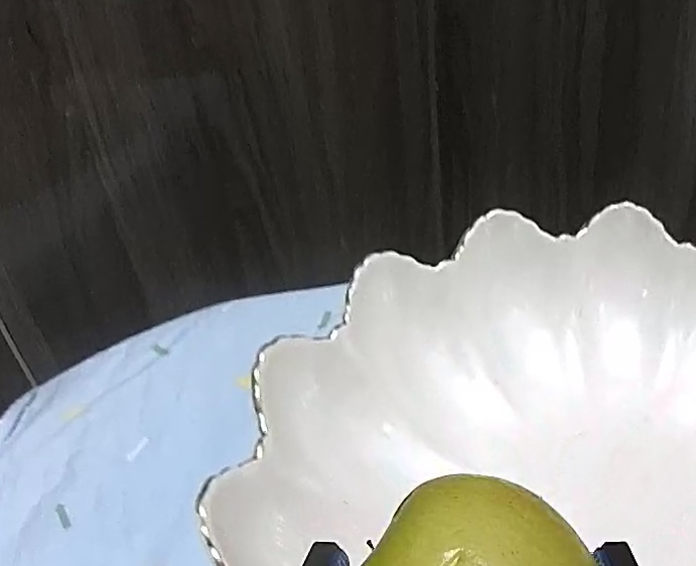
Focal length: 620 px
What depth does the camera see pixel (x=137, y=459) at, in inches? The camera is 10.9 inches from pixel (x=137, y=459).
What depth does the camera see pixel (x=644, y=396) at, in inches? The camera is 10.0 inches from pixel (x=644, y=396).
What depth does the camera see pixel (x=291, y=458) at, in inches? The camera is 8.1 inches from pixel (x=291, y=458).
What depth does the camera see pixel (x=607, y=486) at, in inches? The camera is 8.9 inches from pixel (x=607, y=486).
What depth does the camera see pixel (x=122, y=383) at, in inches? The camera is 12.8 inches from pixel (x=122, y=383).
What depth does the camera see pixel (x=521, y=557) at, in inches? The camera is 3.3 inches from pixel (x=521, y=557).
